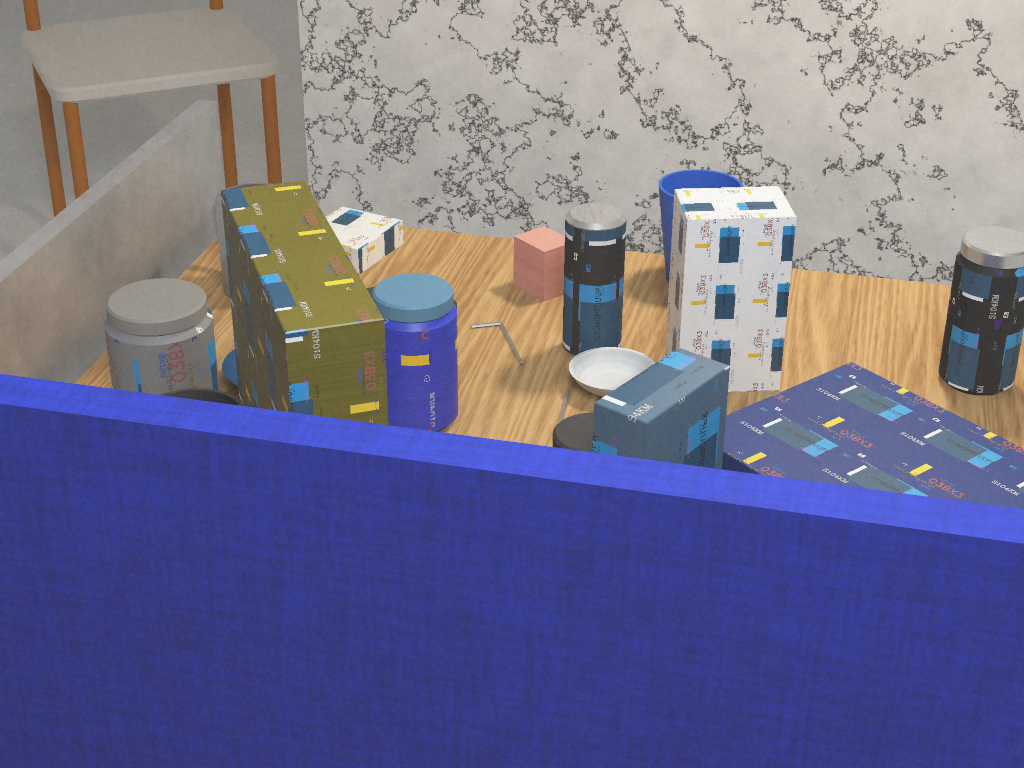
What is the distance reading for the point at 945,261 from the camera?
182.0cm

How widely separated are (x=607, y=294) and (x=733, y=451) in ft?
0.905

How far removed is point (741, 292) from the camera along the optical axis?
135.9 centimetres

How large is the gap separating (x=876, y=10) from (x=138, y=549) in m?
1.302

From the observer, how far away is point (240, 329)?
1054 millimetres

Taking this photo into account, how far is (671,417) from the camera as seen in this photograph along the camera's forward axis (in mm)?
1010

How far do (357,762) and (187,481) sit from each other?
133 mm

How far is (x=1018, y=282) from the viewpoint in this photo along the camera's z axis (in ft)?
4.418

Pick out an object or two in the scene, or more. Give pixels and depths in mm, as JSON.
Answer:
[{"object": "bowl", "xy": [607, 368], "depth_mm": 1432}]

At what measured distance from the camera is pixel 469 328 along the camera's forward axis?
59.40 inches

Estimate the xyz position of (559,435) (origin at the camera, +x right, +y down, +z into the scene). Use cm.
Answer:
(3.2, 3.4, 108.6)

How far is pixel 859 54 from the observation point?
173.2cm

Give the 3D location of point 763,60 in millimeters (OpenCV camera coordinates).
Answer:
(273, -351, 1760)

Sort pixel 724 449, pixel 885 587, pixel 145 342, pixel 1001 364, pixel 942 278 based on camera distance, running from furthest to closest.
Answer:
pixel 942 278, pixel 1001 364, pixel 145 342, pixel 724 449, pixel 885 587

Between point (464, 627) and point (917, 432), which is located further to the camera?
point (917, 432)

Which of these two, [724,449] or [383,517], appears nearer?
[383,517]

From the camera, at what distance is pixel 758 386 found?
1406 millimetres

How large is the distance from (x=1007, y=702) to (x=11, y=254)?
3.406 ft
